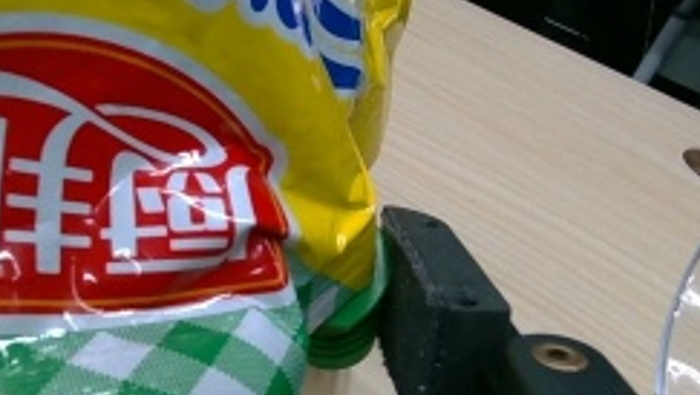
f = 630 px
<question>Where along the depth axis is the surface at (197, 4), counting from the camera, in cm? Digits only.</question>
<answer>6.6</answer>
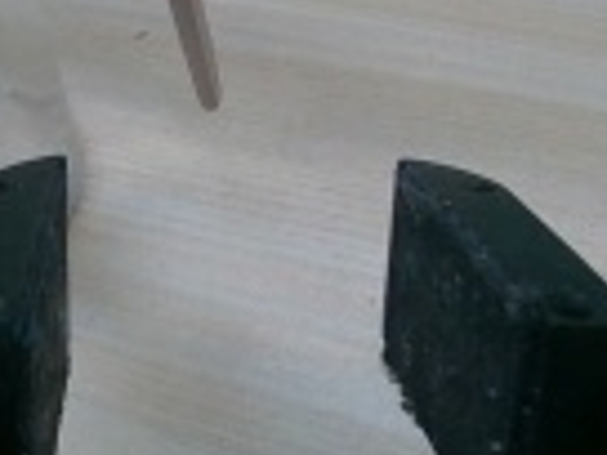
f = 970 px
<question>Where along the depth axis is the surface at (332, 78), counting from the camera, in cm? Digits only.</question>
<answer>21.8</answer>
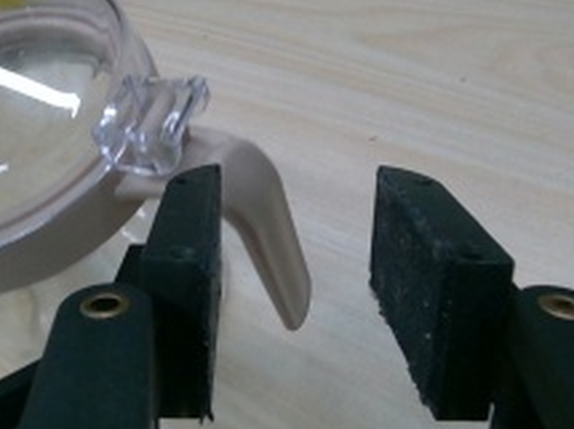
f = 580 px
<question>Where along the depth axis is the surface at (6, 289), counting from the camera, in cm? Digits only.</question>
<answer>11.9</answer>
